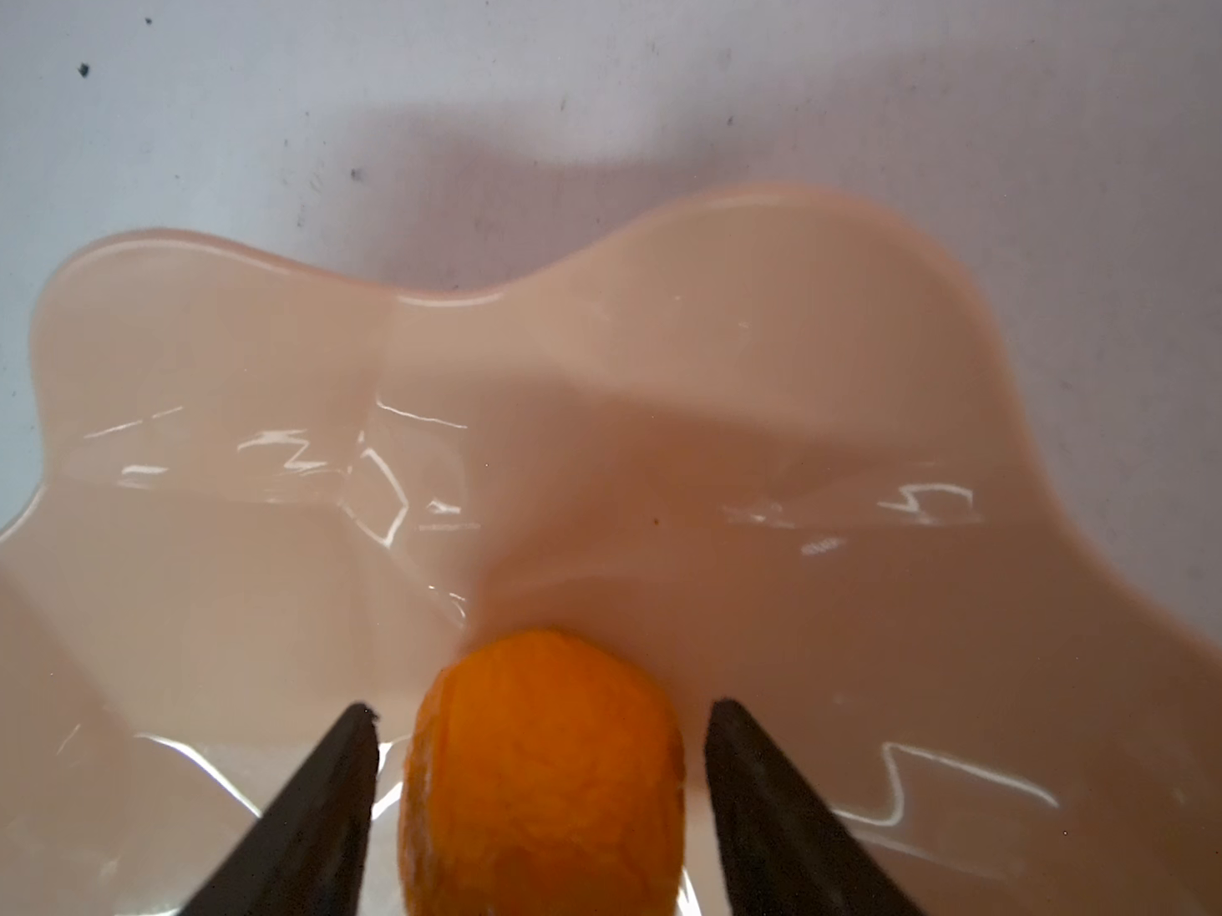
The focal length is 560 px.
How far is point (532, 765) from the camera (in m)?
0.081
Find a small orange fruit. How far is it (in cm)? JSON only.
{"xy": [540, 823], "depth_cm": 7.7}
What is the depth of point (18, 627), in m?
0.103
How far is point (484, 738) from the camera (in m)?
0.085
